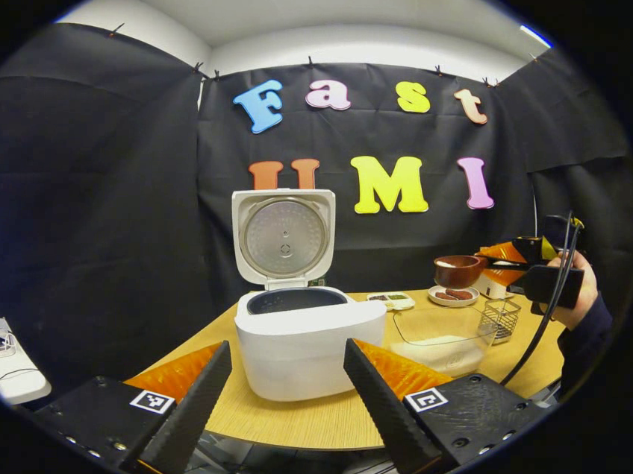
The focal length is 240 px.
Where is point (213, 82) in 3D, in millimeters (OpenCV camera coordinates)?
(-538, -984, 952)

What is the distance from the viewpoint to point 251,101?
0.987 m

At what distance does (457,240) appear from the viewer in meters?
0.987

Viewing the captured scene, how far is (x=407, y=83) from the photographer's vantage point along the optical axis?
0.966m

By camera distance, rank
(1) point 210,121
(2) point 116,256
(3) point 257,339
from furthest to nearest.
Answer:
1. (1) point 210,121
2. (2) point 116,256
3. (3) point 257,339

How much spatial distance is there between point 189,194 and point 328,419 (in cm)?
100.5

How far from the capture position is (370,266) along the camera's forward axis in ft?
3.306

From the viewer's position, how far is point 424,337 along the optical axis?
494 mm

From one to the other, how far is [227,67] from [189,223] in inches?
42.62

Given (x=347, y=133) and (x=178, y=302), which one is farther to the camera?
(x=347, y=133)

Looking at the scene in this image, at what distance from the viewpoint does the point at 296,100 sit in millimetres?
994

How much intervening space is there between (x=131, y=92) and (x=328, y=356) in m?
1.181

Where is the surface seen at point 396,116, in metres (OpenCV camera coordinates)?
(0.411, -0.674, 0.989)

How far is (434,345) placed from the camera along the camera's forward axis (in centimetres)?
41.8

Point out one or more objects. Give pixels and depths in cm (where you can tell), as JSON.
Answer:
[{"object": "open rice cooker", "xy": [307, 334], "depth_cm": 26.1}, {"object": "rice container", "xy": [440, 335], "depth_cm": 48.7}, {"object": "wooden spoon", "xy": [457, 270]}]

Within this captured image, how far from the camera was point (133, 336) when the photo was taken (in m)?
0.609

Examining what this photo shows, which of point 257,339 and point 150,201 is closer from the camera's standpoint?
point 257,339

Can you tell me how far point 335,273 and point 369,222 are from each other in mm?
287
